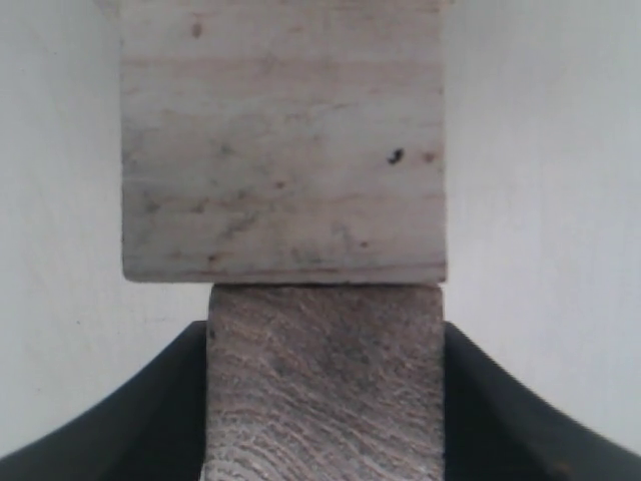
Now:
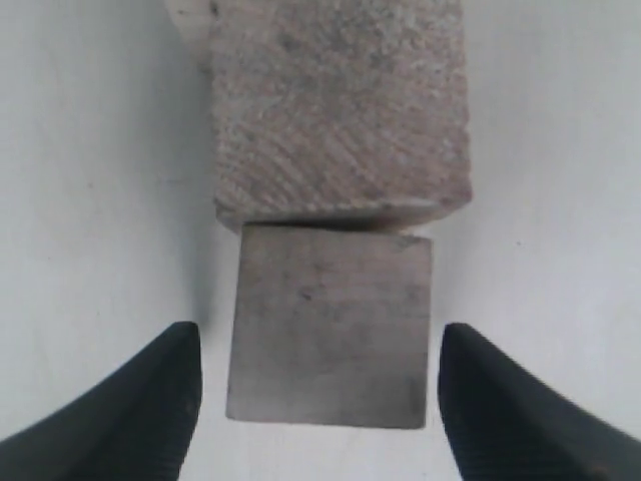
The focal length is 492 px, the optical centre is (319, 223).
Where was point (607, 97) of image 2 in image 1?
[597, 250]
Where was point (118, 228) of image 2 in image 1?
[111, 364]
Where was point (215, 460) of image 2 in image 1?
out of view
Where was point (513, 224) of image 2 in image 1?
hidden
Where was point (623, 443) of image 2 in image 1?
on the gripper
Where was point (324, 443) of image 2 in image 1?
out of view
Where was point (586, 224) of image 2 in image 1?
[565, 374]
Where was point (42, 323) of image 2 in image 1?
hidden
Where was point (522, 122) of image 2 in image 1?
[513, 271]
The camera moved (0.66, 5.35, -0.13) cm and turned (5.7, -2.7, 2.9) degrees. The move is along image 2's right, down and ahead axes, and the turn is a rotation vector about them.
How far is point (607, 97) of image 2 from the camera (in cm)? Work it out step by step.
Same point in image 1: (597, 250)
Lens distortion: small
Corrected for the turn = (597, 250) rotated by (-5.7, 2.7, -2.9) degrees = (634, 286)
Disparity in y = 286 - 97 = 189 px
Pixels from centre = 286 - 223 = 63 px
Depth = (focal length · move down - pixels from centre · move ahead) / disparity = (492 · 5.35 - 63 · (-0.13)) / 189 = (2632.2 - (-8.19)) / 189 = 2640.39 / 189 = 14.0 cm
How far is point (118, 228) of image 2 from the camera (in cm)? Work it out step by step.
Same point in image 1: (111, 364)
Lens distortion: small
Corrected for the turn = (111, 364) rotated by (-5.7, 2.7, -2.9) degrees = (140, 426)
Disparity in y = 426 - 228 = 198 px
Pixels from centre = 426 - 223 = 203 px
Depth = (focal length · move down - pixels from centre · move ahead) / disparity = (492 · 5.35 - 203 · (-0.13)) / 198 = (2632.2 - (-26.39)) / 198 = 2658.59 / 198 = 13.4 cm
